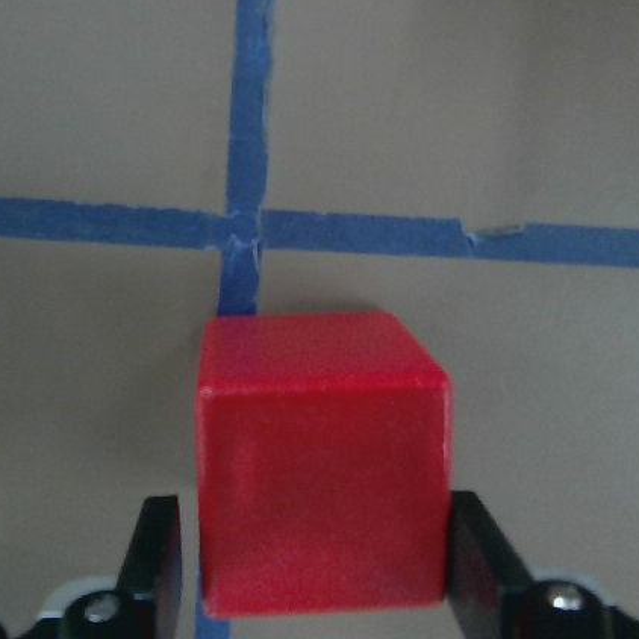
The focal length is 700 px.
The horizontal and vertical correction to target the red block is 0.1 cm to the right and 3.5 cm up.
